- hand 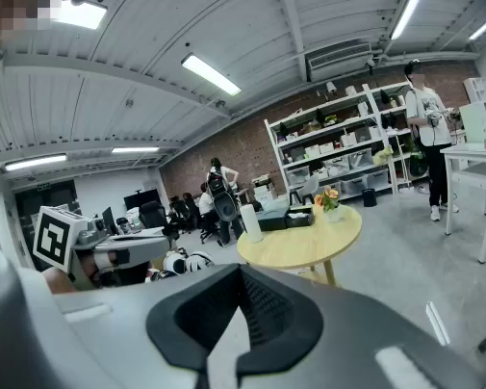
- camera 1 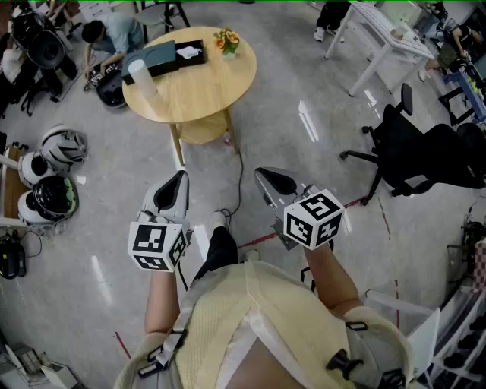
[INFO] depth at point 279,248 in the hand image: 0.5 metres.
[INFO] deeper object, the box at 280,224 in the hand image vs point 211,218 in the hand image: Point 211,218 in the hand image.
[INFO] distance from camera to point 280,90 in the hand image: 3.0 metres.
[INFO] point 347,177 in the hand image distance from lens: 2.3 metres.
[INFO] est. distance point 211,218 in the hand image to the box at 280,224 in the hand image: 2.8 metres.
